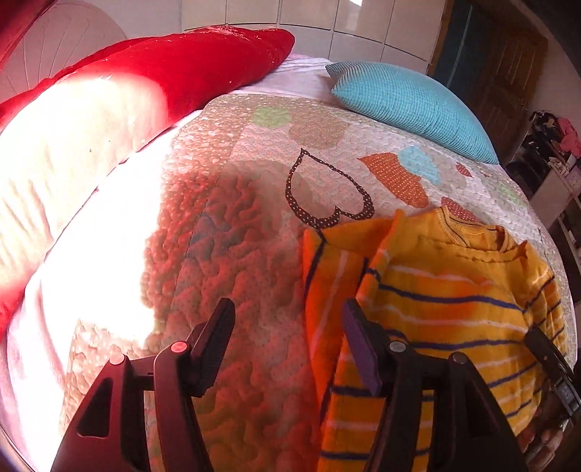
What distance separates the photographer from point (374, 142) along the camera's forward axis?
32.9 cm

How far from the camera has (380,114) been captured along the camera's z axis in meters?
0.369

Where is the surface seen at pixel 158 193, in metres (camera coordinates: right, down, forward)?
(-0.145, -0.048, 0.213)

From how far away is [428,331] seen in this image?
0.133m

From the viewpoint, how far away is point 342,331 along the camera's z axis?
0.467 feet

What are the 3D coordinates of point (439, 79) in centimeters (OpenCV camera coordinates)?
(189.4, -201.1, 185.7)

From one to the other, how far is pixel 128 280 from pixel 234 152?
0.653ft

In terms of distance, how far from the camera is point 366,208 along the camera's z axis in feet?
0.811

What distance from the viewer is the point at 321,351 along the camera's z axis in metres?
0.134

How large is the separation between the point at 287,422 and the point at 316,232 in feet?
0.504

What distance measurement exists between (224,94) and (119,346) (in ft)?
1.568

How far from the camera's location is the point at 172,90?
25.1 cm

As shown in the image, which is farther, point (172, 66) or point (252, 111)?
point (252, 111)

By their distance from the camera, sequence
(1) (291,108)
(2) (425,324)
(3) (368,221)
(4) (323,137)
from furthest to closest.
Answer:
(1) (291,108)
(4) (323,137)
(3) (368,221)
(2) (425,324)

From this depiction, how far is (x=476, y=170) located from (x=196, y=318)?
57.0 centimetres

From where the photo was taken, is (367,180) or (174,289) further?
(367,180)

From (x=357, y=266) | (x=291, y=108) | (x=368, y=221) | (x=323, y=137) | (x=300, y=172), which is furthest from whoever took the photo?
(x=291, y=108)

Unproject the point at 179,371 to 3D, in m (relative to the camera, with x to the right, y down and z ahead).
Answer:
(-0.038, 0.046, 0.060)

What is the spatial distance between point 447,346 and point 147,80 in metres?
0.431

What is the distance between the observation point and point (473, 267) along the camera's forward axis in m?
0.177

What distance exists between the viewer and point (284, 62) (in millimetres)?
746

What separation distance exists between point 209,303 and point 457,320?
0.192 metres

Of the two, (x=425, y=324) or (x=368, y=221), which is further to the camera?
(x=368, y=221)
